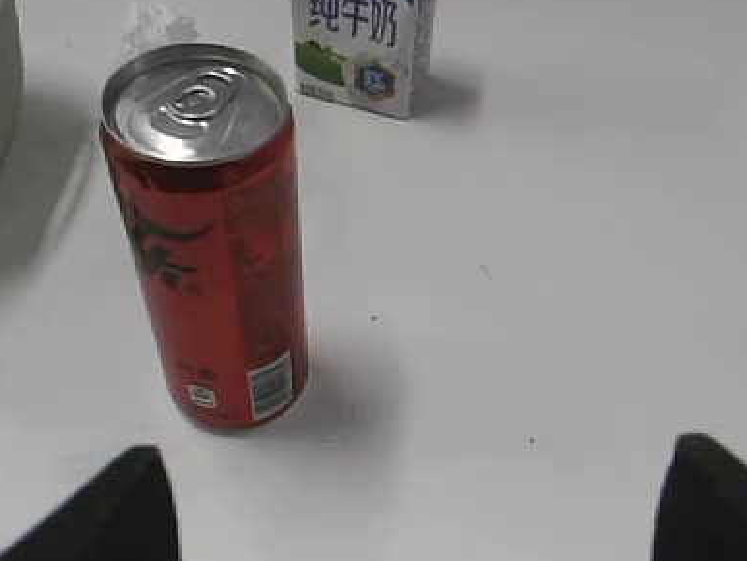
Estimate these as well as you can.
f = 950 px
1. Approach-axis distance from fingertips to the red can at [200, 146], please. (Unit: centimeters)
approx. 16.2 cm
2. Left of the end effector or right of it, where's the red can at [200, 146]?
left
